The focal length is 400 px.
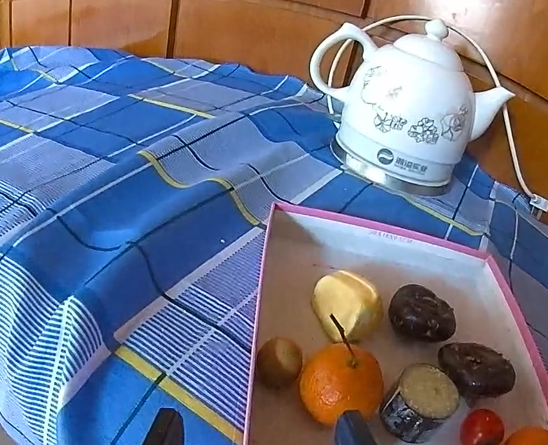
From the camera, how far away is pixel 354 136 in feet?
1.425

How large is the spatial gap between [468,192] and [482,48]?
22.2cm

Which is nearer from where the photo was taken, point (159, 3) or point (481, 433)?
point (481, 433)

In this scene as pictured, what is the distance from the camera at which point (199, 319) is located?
0.730ft

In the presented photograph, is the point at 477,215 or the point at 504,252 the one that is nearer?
the point at 504,252

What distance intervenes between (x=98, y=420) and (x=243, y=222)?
0.612ft

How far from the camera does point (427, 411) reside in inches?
6.47

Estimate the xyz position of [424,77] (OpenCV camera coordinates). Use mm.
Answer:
(153, -157, 375)

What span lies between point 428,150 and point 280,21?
388 mm

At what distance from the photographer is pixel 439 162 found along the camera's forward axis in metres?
0.410

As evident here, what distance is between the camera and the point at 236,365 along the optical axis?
0.648 feet

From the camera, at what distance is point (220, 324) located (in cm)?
22.1

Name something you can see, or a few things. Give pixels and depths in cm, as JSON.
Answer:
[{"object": "white ceramic kettle", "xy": [404, 116], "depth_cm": 38.7}, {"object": "kiwi", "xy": [279, 361], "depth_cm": 18.1}, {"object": "stemmed orange", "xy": [340, 384], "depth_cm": 16.5}]

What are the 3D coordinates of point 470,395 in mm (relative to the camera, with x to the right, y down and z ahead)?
(112, 90, 187)

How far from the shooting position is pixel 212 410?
0.174m

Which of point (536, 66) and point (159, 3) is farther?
point (159, 3)

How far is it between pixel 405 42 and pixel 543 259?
0.948 ft

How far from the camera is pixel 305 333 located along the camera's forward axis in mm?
225
